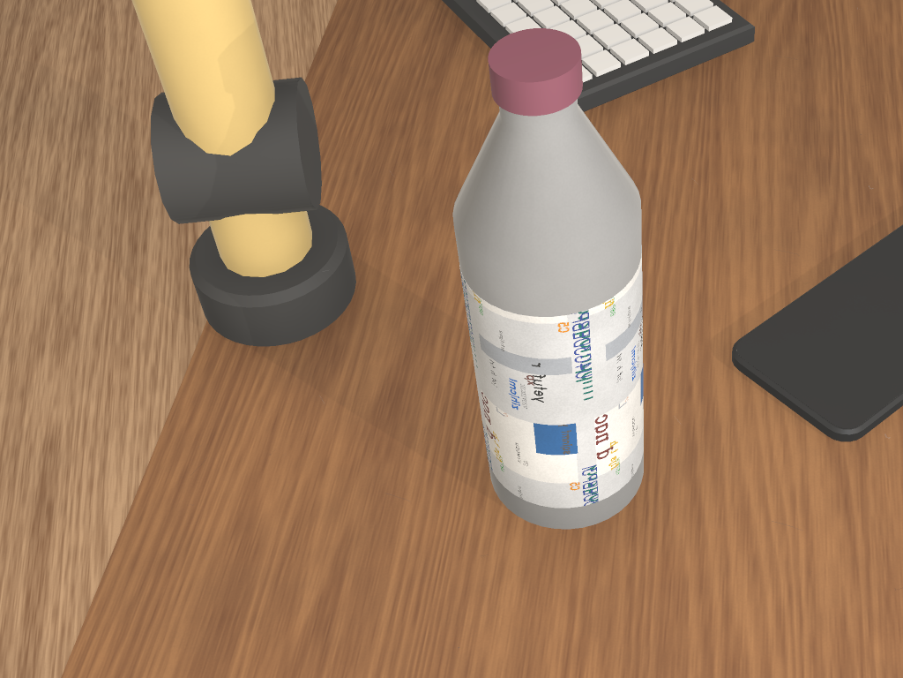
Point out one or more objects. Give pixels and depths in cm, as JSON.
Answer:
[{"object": "bottle", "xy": [553, 293], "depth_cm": 45.4}]

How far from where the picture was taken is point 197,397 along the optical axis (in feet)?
2.065

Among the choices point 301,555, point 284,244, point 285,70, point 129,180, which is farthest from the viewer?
point 285,70

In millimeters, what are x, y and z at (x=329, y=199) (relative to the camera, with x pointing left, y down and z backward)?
(67, -76, -721)

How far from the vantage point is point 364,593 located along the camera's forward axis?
0.543 meters

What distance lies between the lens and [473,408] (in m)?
0.606

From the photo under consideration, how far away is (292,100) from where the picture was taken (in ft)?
1.896

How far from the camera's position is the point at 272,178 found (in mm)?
580

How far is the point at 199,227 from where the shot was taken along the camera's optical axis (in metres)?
0.718

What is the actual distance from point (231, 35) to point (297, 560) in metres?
0.219

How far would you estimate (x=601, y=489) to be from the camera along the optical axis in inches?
21.20

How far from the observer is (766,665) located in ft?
1.643

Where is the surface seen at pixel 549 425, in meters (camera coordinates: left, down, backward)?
(-0.038, 0.033, -0.505)

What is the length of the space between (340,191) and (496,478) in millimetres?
233

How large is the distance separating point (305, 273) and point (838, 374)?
250mm

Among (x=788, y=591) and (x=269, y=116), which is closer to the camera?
(x=788, y=591)

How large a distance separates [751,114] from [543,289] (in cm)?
32.7

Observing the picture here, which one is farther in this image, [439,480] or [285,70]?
[285,70]
